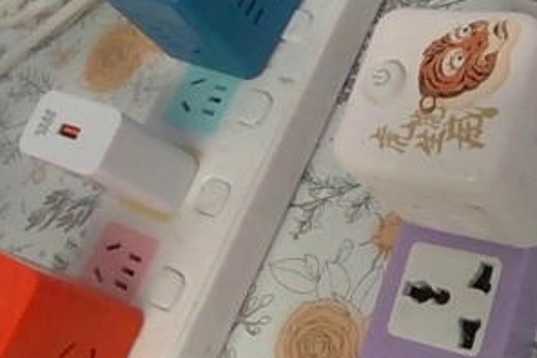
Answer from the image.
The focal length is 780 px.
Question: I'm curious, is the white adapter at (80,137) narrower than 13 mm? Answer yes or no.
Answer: No.

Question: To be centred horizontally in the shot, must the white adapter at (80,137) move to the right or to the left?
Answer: right

